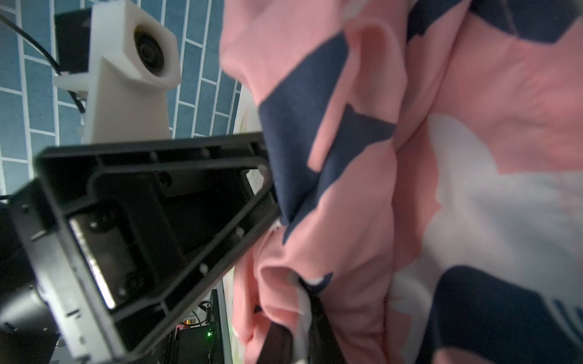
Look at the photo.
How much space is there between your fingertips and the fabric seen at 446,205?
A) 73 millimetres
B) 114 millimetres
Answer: A)
